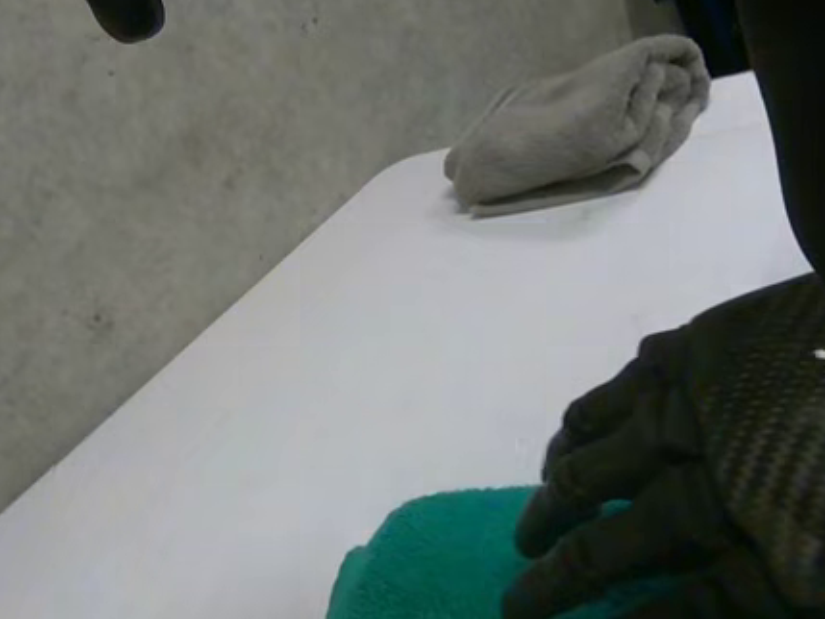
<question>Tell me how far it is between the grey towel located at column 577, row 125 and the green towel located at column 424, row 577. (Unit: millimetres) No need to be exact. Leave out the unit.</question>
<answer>385</answer>
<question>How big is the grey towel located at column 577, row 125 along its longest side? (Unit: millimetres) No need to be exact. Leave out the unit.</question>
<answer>240</answer>
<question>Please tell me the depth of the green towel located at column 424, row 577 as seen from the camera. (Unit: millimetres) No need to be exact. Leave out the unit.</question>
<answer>277</answer>
